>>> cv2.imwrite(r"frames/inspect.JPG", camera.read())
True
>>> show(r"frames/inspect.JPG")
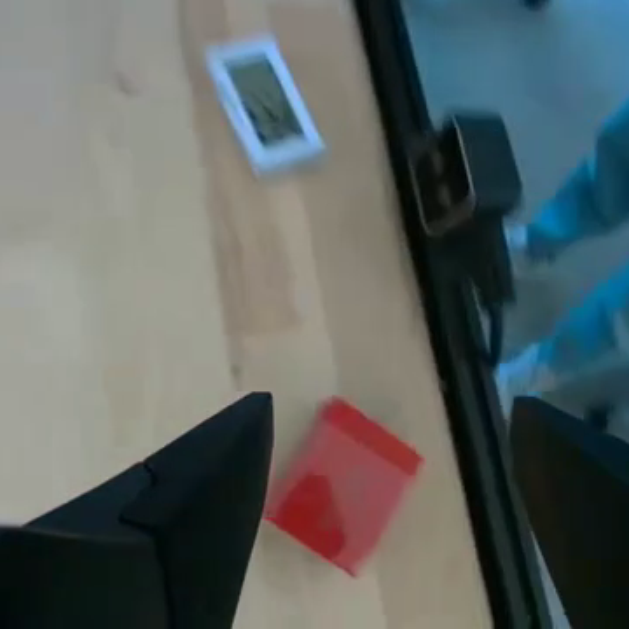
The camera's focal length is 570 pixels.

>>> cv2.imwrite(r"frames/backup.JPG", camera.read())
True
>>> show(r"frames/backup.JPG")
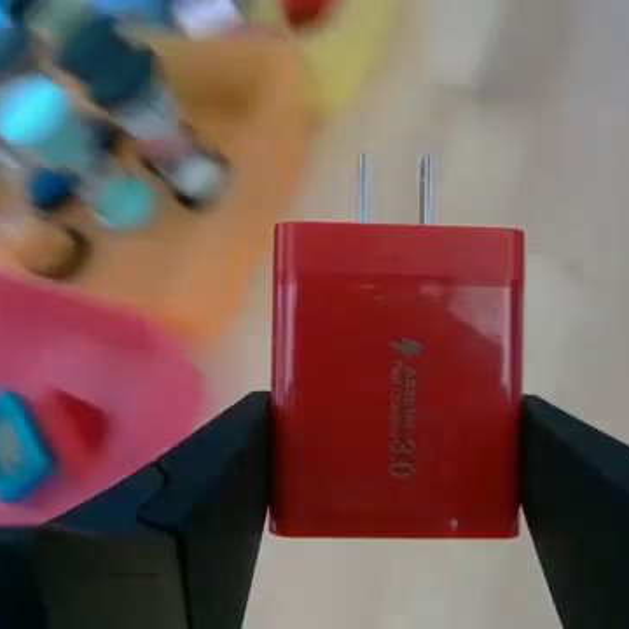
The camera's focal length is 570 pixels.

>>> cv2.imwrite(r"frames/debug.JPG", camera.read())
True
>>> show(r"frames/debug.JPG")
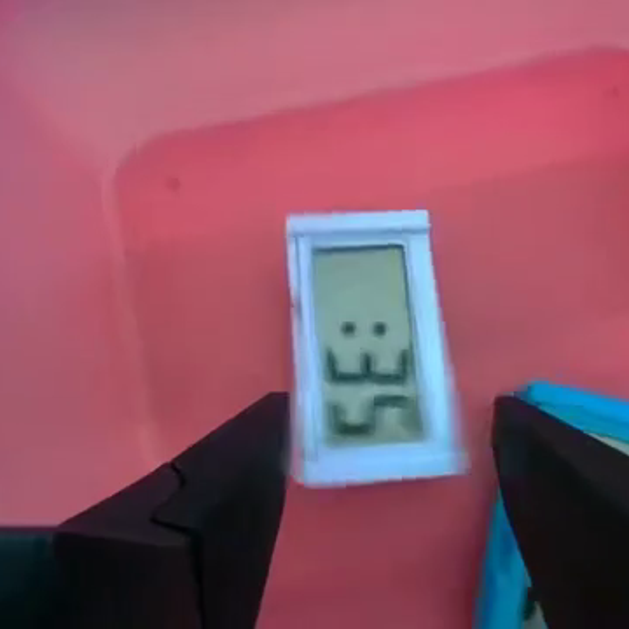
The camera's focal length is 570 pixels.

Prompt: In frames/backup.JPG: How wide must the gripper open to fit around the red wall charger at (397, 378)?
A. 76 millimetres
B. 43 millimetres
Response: B. 43 millimetres

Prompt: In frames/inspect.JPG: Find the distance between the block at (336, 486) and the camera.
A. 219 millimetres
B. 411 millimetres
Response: A. 219 millimetres

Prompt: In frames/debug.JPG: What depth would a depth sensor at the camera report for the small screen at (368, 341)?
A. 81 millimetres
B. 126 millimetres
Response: B. 126 millimetres

